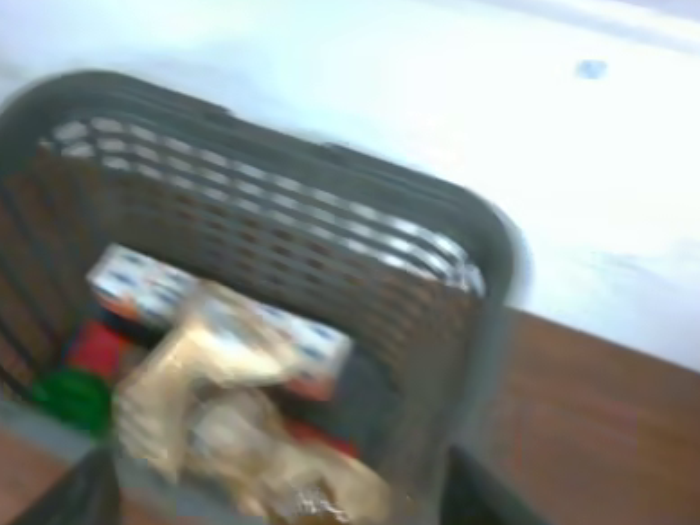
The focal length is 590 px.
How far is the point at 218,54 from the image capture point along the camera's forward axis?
0.599 metres

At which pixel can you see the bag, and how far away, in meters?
[220,418], 0.516 meters

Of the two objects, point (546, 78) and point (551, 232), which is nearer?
point (546, 78)

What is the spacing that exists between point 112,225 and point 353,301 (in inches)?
10.51

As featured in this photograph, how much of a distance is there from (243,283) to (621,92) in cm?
40.0

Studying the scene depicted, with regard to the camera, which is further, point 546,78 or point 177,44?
point 177,44

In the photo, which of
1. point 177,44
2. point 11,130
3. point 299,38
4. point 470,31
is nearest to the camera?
point 11,130

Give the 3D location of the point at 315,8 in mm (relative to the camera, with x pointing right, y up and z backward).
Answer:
(-32, 231, -528)

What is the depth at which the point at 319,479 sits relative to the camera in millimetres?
490

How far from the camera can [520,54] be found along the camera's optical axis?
1.658 feet

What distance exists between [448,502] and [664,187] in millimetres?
544

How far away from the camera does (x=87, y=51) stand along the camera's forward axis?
0.652 metres

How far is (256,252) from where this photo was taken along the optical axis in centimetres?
59.6

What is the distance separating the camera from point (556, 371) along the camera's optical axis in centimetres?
70.6

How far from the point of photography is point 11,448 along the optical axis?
1.851ft

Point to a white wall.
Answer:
(310, 65)

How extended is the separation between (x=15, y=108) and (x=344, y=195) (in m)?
0.285

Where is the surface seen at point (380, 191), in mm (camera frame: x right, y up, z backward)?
(23, 57, -473)

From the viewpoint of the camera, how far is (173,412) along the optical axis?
1.581 ft
